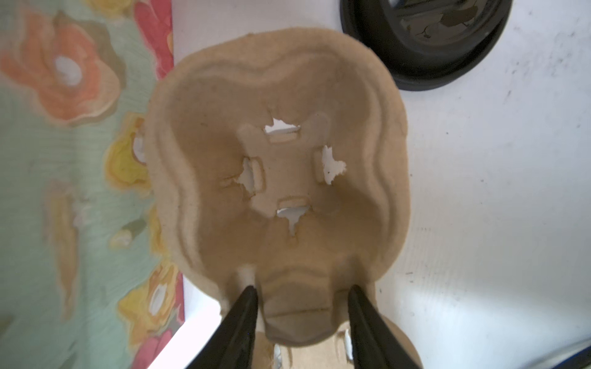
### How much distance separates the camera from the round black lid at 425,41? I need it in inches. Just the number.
4.1

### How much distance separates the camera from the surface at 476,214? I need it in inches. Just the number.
5.0

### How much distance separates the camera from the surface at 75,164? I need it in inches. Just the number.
2.9

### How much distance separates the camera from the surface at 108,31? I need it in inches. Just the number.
3.4

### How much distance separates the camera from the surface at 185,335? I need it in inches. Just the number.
5.6

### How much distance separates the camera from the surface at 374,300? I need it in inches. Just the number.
3.4

